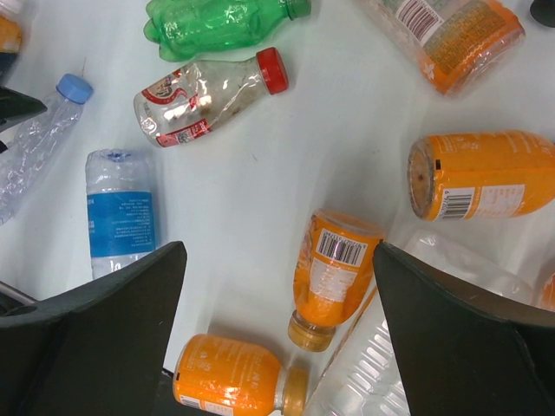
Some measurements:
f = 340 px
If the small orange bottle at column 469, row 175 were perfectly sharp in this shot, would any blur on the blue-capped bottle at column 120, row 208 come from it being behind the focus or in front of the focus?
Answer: behind the focus
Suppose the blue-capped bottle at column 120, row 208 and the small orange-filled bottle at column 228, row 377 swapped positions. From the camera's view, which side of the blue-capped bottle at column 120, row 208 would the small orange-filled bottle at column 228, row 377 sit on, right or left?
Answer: left
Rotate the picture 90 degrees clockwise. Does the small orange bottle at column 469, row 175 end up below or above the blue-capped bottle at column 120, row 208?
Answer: below
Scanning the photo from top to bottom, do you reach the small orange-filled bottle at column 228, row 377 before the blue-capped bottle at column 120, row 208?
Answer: no
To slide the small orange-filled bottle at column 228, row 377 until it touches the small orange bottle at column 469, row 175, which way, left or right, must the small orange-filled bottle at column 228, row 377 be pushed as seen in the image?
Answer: right
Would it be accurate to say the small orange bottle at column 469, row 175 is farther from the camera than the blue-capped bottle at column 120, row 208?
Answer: no
